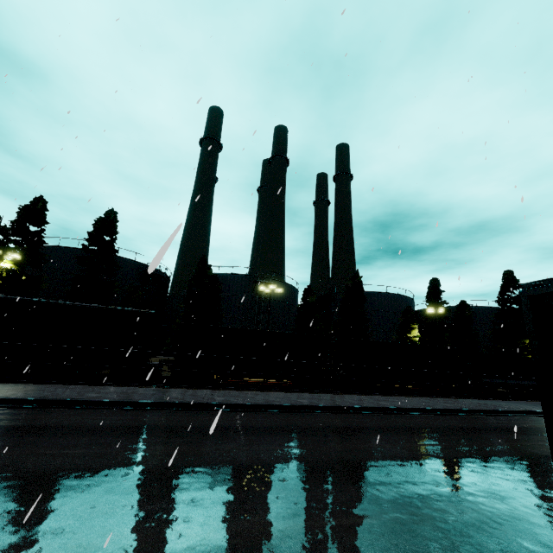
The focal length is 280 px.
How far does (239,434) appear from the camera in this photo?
903cm

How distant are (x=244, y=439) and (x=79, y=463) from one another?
4.23 metres

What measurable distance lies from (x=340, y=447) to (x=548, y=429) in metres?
5.47

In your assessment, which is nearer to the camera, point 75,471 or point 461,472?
point 75,471

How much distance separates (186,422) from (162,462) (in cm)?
398

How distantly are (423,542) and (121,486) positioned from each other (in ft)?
16.7

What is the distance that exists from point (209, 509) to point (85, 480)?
258 centimetres

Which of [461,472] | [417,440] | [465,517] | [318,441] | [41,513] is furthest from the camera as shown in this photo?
[417,440]

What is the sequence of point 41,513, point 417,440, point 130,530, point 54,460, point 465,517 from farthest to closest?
point 417,440 → point 54,460 → point 465,517 → point 41,513 → point 130,530

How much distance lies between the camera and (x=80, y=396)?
12.5 metres

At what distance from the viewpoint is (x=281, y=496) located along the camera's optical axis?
509cm

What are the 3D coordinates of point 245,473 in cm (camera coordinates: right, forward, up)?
(-66, 597, -426)

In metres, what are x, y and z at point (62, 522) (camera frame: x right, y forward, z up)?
(-3.03, 3.92, -3.49)

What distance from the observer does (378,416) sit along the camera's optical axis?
1379cm

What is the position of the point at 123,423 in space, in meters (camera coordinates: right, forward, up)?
(-5.17, 9.37, -4.99)

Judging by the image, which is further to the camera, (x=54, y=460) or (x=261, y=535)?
(x=54, y=460)

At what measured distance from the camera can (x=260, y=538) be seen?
385 centimetres

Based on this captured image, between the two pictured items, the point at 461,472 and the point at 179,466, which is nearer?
the point at 179,466

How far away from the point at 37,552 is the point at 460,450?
10.6 metres

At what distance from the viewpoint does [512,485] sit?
6320 millimetres

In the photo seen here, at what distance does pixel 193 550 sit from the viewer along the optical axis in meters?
3.53

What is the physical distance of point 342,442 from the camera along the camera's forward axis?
8.82 metres

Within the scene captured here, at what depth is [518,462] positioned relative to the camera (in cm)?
798
